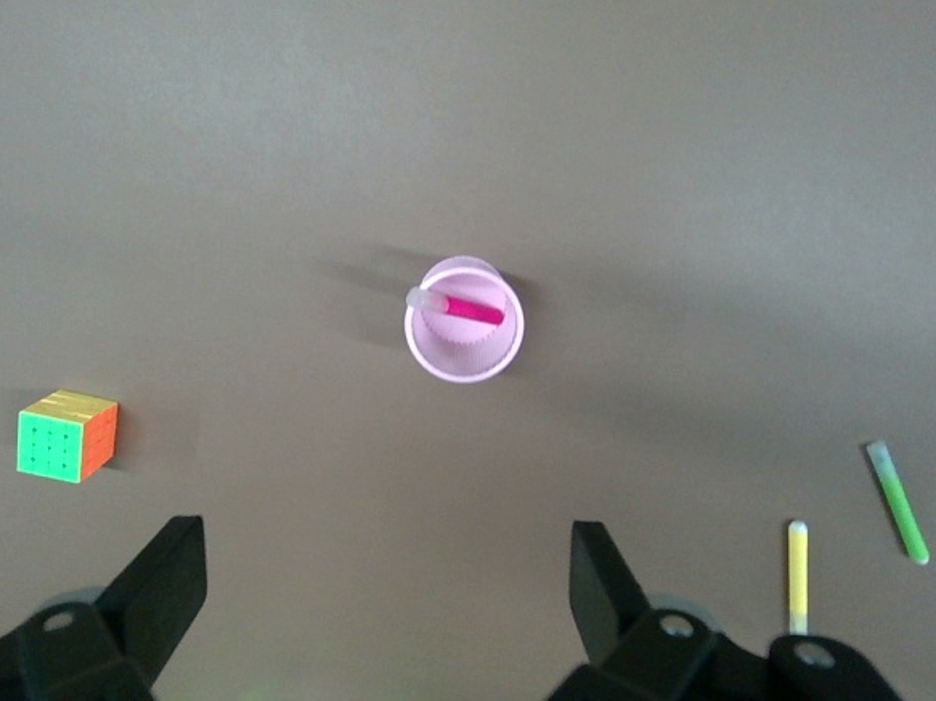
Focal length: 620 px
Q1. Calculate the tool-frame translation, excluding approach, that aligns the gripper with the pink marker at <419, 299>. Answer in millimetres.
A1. right by 5 millimetres, then up by 54 millimetres

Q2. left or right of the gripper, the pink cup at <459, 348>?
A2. right

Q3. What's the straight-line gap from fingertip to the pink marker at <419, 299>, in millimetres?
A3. 304 millimetres

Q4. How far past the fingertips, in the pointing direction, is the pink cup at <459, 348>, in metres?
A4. 0.395 metres

